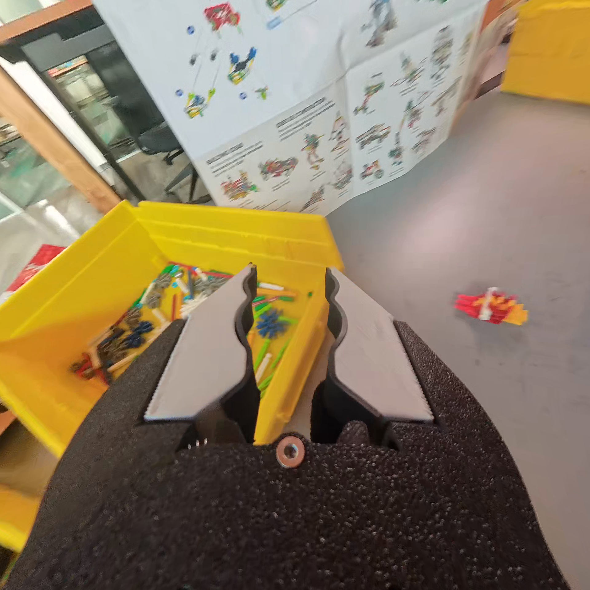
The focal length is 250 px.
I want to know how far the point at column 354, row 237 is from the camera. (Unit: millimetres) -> Depth: 325 millimetres.
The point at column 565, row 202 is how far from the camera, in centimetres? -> Around 27.4 centimetres.
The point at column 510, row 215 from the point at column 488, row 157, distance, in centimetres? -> Around 12.3 centimetres, point to point.
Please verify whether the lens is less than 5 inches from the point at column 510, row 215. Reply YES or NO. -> NO
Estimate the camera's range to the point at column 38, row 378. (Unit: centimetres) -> Approximately 22.2 centimetres.
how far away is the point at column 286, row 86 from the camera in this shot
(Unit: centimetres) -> Around 24.3 centimetres.
